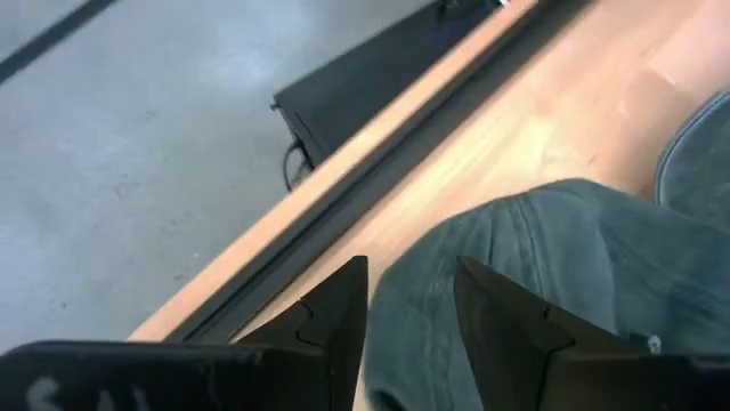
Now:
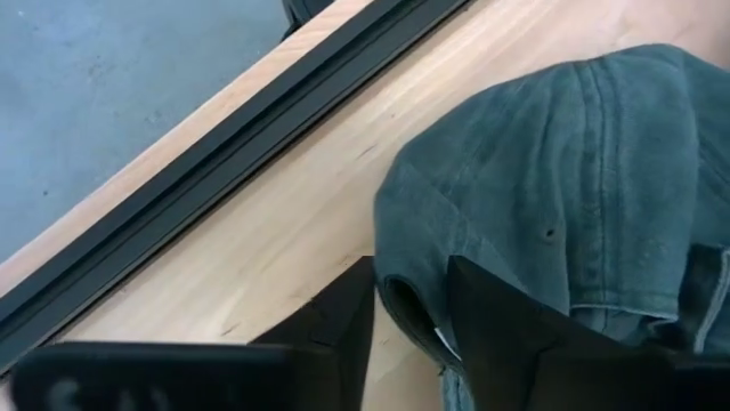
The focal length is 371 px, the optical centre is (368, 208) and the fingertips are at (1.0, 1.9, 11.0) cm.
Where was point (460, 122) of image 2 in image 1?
[427, 248]
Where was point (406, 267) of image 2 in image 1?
[387, 381]
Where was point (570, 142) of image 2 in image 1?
[511, 259]
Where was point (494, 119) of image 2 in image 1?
[452, 243]
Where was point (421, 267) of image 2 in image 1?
[398, 376]
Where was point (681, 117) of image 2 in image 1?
[589, 236]
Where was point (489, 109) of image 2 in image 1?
[448, 236]
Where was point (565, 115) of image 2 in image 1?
[503, 239]
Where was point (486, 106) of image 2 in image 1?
[445, 234]
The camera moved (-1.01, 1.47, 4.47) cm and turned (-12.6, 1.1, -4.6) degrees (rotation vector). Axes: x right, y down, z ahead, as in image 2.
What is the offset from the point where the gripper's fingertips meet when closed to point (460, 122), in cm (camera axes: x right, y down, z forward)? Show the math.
In image 1: (427, 248)
Lens distortion: small
With the camera's turn undone = (427, 248) rotated by (12.6, -1.1, 4.6) degrees = (420, 170)
Shift in y = 170 − 122 = 48 px
Pixels from centre = 170 − 208 = -38 px
Depth = (focal length × move down − pixels from centre × move ahead) / shift = (371 × 1.47 − (-38) × 4.47) / 48 = (545.37 − (-169.86)) / 48 = 715.23 / 48 = 14.9 cm
Right of the camera = (x − centre x) × depth / focal length = (460 − 368) × 14.9 / 371 = 3.7 cm
Down from the camera = (y − centre y) × depth / focal length = (122 − 208) × 14.9 / 371 = -3.5 cm
From the fingertips = (right, down, depth) − fingertips = (3.7, -3.5, 14.9) − (1.0, 1.9, 11.0) = (2.7, -5.4, 3.9) cm
Between the fingers? no
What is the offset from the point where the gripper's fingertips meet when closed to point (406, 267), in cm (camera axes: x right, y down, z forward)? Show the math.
In image 1: (387, 381)
Lens distortion: small
With the camera's turn undone = (387, 381) rotated by (12.6, -1.1, 4.6) degrees = (369, 290)
Shift in x = 369 − 406 = -37 px
Pixels from centre = 369 − 368 = 1 px
Depth = (focal length × move right − pixels from centre × move ahead) / shift = (371 × (-1.01) − 1 × 4.47) / (-37) = (-374.71 − 4.47) / (-37) = -379.18 / (-37) = 10.2 cm
Right of the camera = (x − centre x) × depth / focal length = (406 − 368) × 10.2 / 371 = 1.0 cm
Down from the camera = (y − centre y) × depth / focal length = (267 − 208) × 10.2 / 371 = 1.6 cm
From the fingertips = (right, down, depth) − fingertips = (1.0, 1.6, 10.2) − (1.0, 1.9, 11.0) = (0.0, -0.3, -0.8) cm
Between the fingers? yes
